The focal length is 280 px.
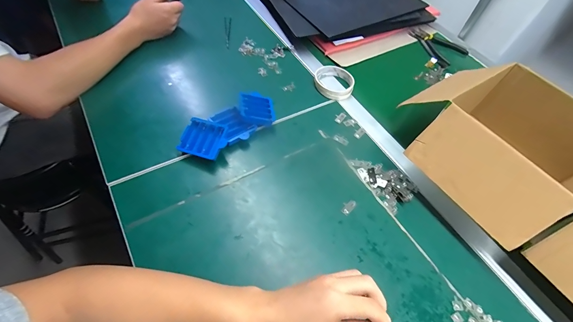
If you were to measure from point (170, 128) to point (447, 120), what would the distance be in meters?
0.459

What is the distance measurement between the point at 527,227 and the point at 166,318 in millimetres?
466

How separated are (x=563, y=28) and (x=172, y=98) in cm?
164.4

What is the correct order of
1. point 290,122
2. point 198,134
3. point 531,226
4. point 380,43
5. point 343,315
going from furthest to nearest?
point 380,43 → point 290,122 → point 198,134 → point 531,226 → point 343,315

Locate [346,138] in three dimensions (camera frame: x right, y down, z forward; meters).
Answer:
(0.115, -0.043, 0.542)

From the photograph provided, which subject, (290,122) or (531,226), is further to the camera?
(290,122)

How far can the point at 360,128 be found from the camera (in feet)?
1.833

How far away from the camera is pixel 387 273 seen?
0.408m

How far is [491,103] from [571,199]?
0.287 metres

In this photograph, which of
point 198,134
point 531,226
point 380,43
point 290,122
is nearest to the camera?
point 531,226

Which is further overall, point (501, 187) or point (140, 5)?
point (140, 5)

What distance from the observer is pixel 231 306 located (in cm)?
30.1

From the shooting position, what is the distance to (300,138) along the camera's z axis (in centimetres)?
52.8

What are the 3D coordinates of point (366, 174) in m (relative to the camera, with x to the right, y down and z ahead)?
(0.140, 0.024, 0.495)

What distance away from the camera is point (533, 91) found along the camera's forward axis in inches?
20.58

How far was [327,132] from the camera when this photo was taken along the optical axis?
0.547m

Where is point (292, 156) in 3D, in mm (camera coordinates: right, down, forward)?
(11, -8, 507)

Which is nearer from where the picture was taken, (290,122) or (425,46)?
(290,122)

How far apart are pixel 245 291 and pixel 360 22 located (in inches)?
26.55

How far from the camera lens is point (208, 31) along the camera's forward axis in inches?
27.17

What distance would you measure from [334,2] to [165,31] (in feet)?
1.427

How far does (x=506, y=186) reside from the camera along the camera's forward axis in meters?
0.388

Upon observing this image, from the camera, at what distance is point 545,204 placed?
1.202 ft
